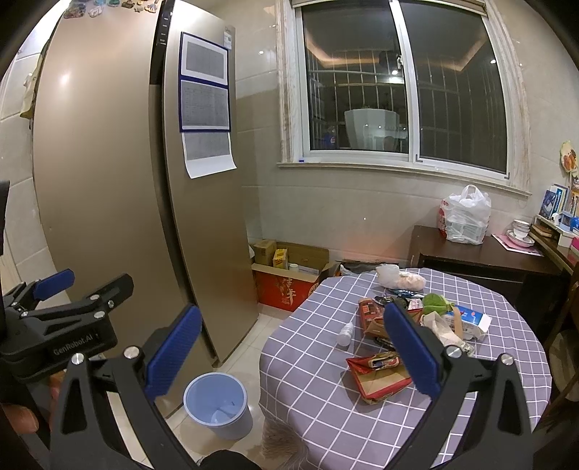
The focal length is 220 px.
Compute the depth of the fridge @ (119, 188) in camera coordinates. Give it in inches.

19.2 inches, roughly.

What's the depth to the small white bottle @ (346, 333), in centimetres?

It's roughly 35.1 centimetres from the lens.

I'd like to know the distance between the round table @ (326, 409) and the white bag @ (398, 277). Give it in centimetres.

I get 33.4 centimetres.

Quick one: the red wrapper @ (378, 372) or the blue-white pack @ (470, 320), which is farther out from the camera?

The blue-white pack sits farther back.

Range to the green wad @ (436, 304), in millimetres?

Roughly 354 millimetres from the viewpoint.

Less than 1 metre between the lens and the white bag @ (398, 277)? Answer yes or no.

Yes.

